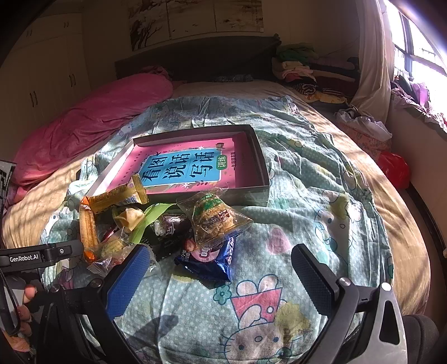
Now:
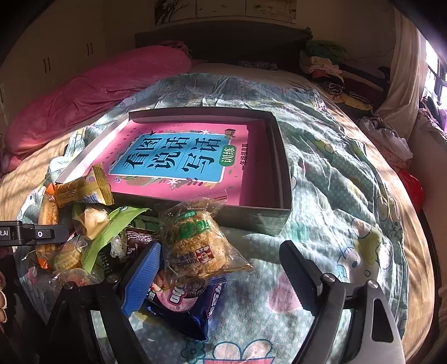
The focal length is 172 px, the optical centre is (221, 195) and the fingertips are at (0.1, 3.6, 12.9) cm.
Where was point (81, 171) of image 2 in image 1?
[103, 188]
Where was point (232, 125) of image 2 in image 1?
[220, 139]
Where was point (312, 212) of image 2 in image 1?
[289, 191]
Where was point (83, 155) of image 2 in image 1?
[103, 176]
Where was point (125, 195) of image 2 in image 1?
[156, 195]
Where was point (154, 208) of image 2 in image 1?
[177, 202]
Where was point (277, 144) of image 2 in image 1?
[256, 148]
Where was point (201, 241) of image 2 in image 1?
[220, 208]
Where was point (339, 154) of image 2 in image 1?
[306, 146]
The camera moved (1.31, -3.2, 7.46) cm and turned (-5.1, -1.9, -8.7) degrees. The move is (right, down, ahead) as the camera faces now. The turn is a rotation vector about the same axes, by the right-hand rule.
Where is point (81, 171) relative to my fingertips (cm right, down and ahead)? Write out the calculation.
In image 1: (103, 188)
Lens distortion: too large to triangulate
Estimated depth ≈ 20.9 cm
Right of the camera ≈ -22.9 cm
Down from the camera ≈ -4.0 cm
Offset = (right, down, depth) - fingertips = (-22.9, -4.0, 20.9) - (0.1, 3.6, 12.9) = (-23.0, -7.6, 8.0) cm
Would the fingertips close on that exact spot? no
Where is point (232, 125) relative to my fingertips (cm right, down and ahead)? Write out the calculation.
In image 1: (220, 139)
Lens distortion: small
Without the rotation = (220, 139) rotated by (5.1, 1.9, 8.7) degrees = (236, 122)
Shift in x = 236 - 232 = 4 px, too small to triangulate
Estimated depth ≈ 29.1 cm
Right of the camera ≈ 1.9 cm
Down from the camera ≈ -12.7 cm
Offset = (right, down, depth) - fingertips = (1.9, -12.7, 29.1) - (0.1, 3.6, 12.9) = (1.8, -16.3, 16.2) cm
Would the fingertips close on that exact spot? no
